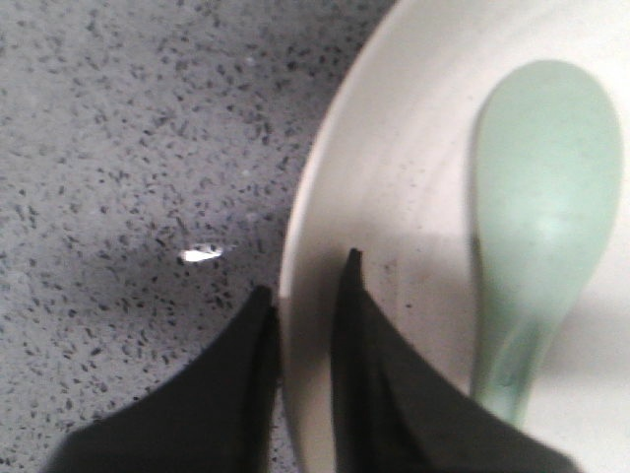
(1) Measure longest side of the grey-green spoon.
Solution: About 78 millimeters
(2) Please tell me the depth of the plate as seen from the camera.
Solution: About 129 millimeters
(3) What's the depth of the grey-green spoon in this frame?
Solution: About 129 millimeters
